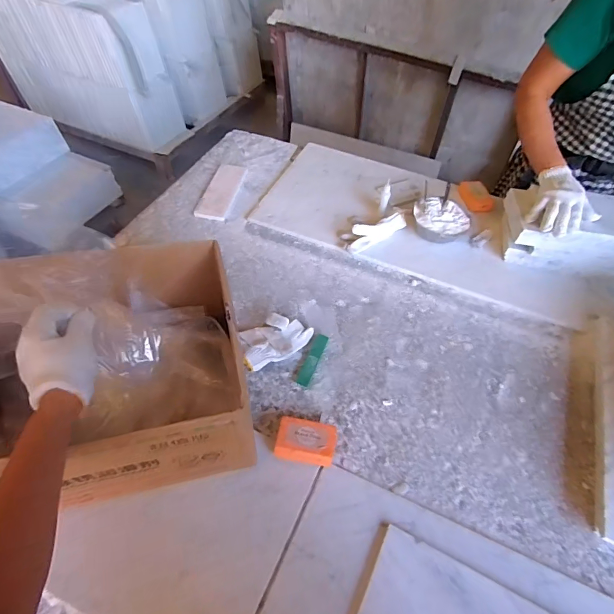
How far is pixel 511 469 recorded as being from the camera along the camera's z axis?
2.072 ft

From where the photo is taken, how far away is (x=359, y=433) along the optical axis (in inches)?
26.06

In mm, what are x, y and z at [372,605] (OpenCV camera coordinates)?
(87, 395, 494)

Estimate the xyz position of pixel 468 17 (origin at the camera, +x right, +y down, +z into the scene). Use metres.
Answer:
(0.619, -1.089, 1.554)

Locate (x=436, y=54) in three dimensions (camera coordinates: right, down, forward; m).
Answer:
(0.534, -1.022, 1.669)

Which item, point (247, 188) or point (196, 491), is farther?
point (247, 188)

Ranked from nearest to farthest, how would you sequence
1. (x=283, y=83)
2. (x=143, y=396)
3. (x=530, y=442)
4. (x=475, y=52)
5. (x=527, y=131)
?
(x=143, y=396), (x=530, y=442), (x=527, y=131), (x=475, y=52), (x=283, y=83)

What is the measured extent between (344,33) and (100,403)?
1844 mm

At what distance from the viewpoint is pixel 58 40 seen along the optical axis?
2160mm

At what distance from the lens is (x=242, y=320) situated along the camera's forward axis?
0.81 metres

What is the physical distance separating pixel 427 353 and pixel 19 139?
2053 millimetres

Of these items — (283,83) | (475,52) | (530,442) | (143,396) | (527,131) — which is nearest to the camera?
(143,396)

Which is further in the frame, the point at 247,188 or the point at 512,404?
the point at 247,188

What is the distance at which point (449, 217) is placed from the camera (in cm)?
96.1

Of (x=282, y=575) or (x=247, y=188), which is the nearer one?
(x=282, y=575)

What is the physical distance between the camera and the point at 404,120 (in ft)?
6.59

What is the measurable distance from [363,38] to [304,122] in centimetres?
50.8

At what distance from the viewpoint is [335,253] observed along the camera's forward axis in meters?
0.94

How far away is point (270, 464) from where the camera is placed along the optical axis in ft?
1.95

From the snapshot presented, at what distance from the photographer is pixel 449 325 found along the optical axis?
2.682 ft

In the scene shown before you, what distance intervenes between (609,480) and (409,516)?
1.052ft

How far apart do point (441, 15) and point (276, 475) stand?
179.3cm

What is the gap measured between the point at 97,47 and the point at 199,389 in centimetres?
220.3
